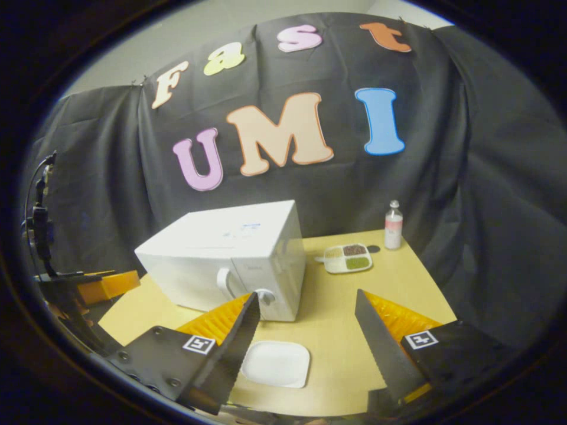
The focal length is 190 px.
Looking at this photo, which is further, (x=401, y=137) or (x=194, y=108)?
(x=194, y=108)

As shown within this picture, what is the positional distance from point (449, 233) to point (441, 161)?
37.3cm

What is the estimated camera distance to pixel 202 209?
842 mm

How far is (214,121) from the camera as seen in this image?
662 mm

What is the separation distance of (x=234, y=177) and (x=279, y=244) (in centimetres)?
47.8

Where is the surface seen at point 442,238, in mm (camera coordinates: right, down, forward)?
(724, 134, 628)

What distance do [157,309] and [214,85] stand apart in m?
1.032

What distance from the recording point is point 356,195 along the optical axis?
26.43 inches

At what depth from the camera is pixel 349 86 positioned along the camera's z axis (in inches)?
19.99

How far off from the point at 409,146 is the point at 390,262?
1.598 feet

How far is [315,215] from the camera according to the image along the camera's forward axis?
73.4cm

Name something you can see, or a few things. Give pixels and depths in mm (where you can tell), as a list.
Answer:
- white square plate (274, 364)
- closed white microwave oven (233, 266): 336 mm
- divided food tray (346, 258): 586 mm
- light wooden table (339, 330): 339 mm
- small bottle (393, 224): 532 mm

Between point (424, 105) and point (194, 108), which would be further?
point (194, 108)

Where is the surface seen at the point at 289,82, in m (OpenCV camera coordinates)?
(0.004, -0.551, 0.548)

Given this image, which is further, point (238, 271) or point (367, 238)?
point (367, 238)

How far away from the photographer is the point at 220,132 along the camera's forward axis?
26.55 inches

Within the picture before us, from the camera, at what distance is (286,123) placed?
0.611 m

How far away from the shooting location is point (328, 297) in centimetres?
45.9
